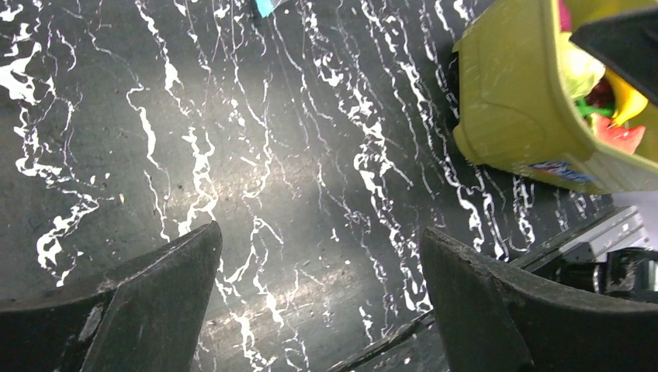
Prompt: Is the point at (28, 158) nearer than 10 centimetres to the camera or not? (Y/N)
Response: N

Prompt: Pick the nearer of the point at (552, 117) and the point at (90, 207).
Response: The point at (90, 207) is closer.

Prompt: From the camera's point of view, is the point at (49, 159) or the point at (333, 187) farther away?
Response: The point at (333, 187) is further away.

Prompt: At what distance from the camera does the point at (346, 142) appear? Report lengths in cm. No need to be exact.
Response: Roughly 42 centimetres.

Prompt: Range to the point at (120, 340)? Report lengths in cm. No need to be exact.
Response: Somewhere near 8 centimetres.

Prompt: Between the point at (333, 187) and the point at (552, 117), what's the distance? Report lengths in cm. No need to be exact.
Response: About 25 centimetres apart.

